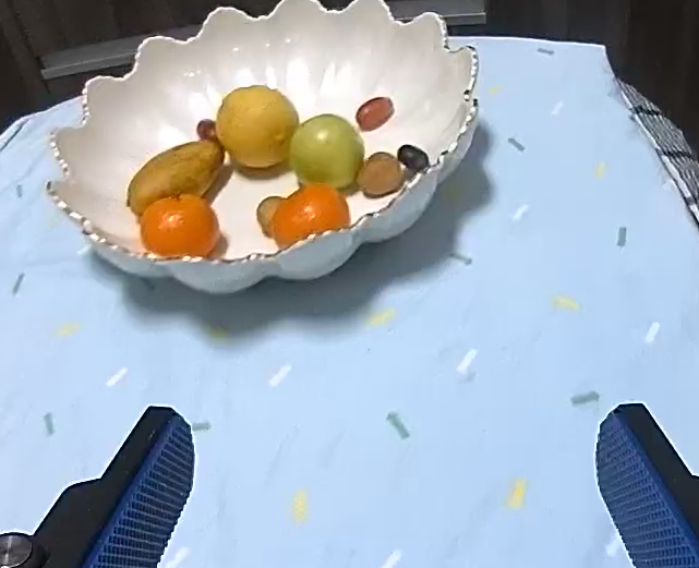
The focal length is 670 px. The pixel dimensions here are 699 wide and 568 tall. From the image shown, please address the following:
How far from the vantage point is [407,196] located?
337 mm

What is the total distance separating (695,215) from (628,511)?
0.321m

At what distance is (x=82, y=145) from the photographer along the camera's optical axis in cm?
43.6

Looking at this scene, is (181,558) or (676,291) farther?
(676,291)

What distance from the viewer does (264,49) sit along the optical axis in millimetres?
512

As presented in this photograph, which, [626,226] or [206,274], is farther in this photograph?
[626,226]

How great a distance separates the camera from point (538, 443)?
297mm

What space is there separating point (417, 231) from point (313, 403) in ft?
0.423

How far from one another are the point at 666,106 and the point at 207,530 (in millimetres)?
788

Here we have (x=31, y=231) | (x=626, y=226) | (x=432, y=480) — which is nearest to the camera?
(x=432, y=480)

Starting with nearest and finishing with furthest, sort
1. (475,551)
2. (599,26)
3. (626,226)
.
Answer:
(475,551)
(626,226)
(599,26)

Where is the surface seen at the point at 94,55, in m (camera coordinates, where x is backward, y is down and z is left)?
(-0.797, -0.292, 0.337)

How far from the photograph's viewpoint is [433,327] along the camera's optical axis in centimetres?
35.5

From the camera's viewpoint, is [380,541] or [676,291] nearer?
[380,541]

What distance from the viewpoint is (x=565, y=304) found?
1.134ft

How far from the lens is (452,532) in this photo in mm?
276

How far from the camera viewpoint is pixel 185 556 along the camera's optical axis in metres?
0.285

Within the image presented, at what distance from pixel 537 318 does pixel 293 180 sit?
0.625 feet

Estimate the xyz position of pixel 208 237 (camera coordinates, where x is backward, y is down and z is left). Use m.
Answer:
(-0.390, -0.027, 0.083)

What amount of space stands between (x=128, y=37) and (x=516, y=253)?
62.4 centimetres

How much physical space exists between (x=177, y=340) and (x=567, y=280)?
8.73 inches

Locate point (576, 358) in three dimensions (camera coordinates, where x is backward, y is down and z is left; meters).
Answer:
(-0.322, 0.038, -0.113)

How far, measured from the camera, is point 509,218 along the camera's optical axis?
39.8cm
